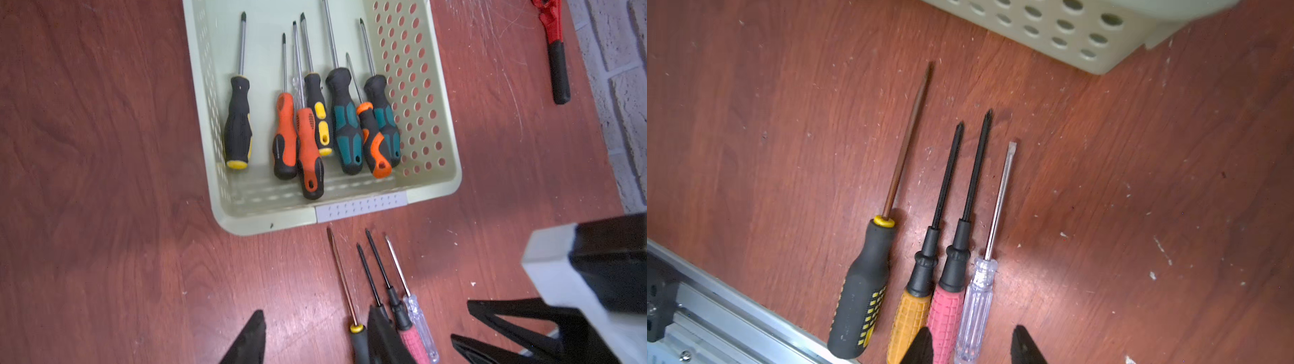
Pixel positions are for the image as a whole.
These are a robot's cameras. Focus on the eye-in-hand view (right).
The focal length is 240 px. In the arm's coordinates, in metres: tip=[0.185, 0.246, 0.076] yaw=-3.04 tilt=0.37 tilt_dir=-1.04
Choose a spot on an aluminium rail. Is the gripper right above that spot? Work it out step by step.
Aluminium rail: at (756, 328)
Where the gripper would land: (994, 278)
Gap right in the image ≈ -0.206 m
Gap up in the image ≈ -0.061 m
Image right, in the arm's axes = (cos(yaw), sin(yaw)) = (cos(-3.04), sin(-3.04)) = (-0.995, -0.101)
Image up, in the arm's axes = (-sin(yaw), cos(yaw)) = (0.101, -0.995)
Move = gap right · image right + gap up · image up = -0.206 · (-0.995, -0.101) + (-0.061) · (0.101, -0.995) = (0.199, 0.082) m
New position = tip + move = (0.185, 0.246) + (0.199, 0.082) = (0.384, 0.328) m
Length of the move = √(0.199² + 0.082²) = 0.215 m
Lined up (within 0.02 m)? 0.215 ≥ 0.02, so no
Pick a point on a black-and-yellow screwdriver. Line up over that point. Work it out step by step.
Black-and-yellow screwdriver: at (860, 294)
Where the gripper would land: (994, 278)
Gap right in the image ≈ -0.085 m
Gap up in the image ≈ -0.010 m
Image right, in the arm's axes = (cos(yaw), sin(yaw)) = (cos(-3.04), sin(-3.04)) = (-0.995, -0.101)
Image up, in the arm's axes = (-sin(yaw), cos(yaw)) = (0.101, -0.995)
Move = gap right · image right + gap up · image up = -0.085 · (-0.995, -0.101) + (-0.010) · (0.101, -0.995) = (0.084, 0.019) m
New position = tip + move = (0.185, 0.246) + (0.084, 0.019) = (0.269, 0.265) m
Length of the move = √(0.084² + 0.019²) = 0.086 m
Lined up already (within 0.02 m)? 0.086 ≥ 0.02, so no
